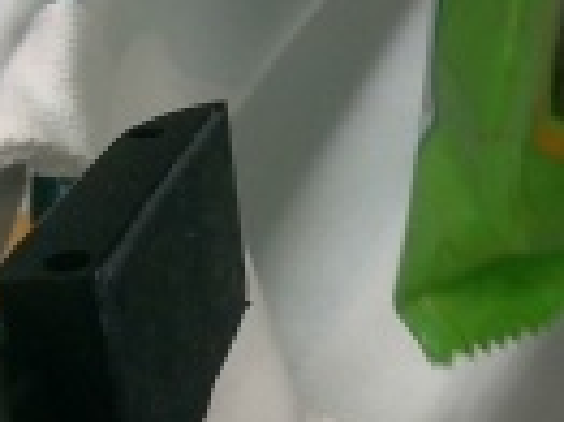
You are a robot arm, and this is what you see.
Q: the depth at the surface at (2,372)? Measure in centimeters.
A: 7.7 cm.
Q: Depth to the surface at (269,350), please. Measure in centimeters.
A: 17.4 cm.
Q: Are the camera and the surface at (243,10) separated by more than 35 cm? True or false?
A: False.
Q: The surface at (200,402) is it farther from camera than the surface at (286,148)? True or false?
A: False.
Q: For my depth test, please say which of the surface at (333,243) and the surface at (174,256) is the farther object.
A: The surface at (333,243).
